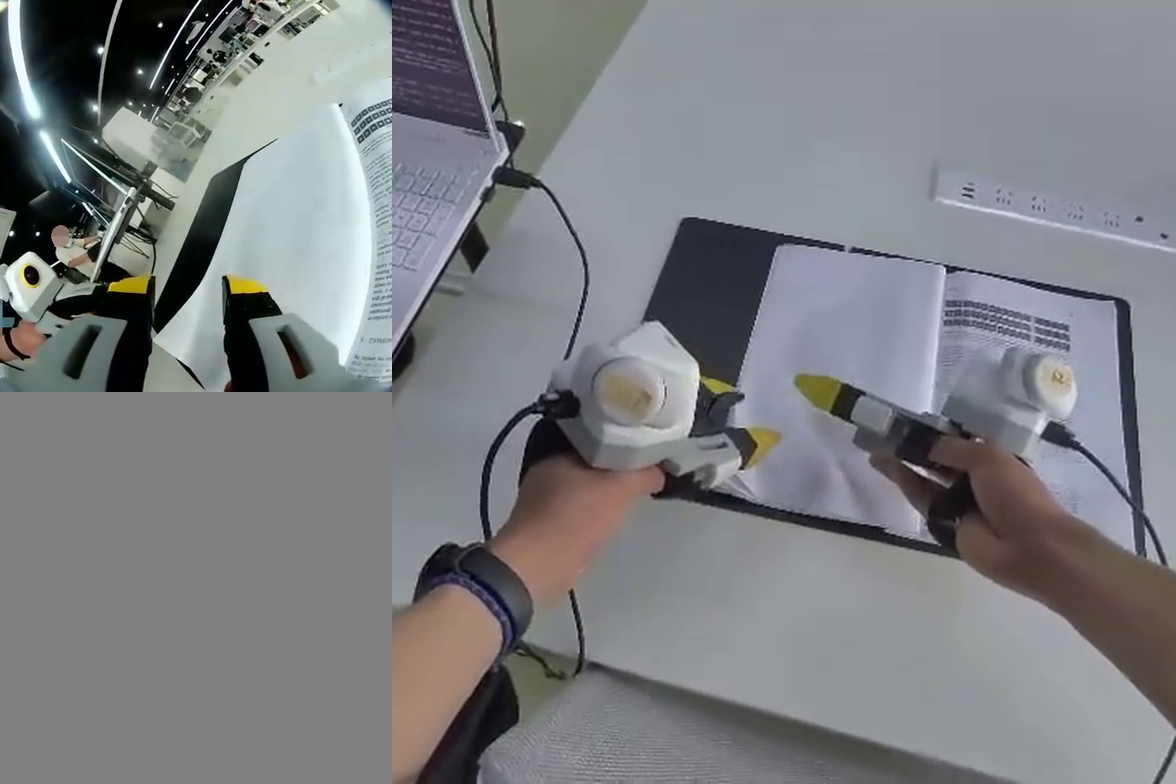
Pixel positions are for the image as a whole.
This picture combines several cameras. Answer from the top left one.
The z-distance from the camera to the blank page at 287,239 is 136mm.
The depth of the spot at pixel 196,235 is 297mm.
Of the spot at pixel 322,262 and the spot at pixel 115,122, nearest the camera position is the spot at pixel 322,262.
